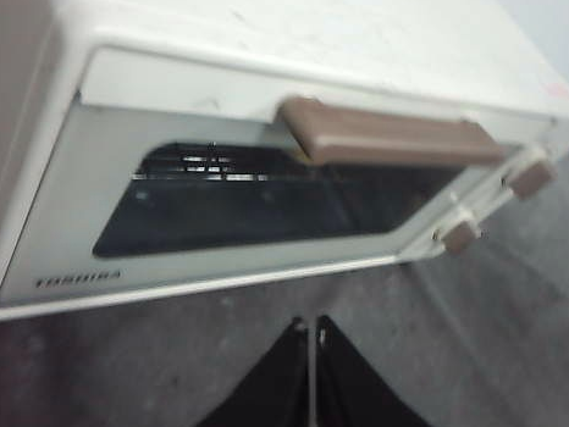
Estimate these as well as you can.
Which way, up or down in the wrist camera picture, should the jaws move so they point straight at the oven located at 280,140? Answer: Up
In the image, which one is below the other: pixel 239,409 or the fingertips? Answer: Pixel 239,409
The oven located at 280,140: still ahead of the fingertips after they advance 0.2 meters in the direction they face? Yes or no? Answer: No
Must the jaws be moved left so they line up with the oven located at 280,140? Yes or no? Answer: Yes
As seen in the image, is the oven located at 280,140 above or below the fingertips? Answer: Above
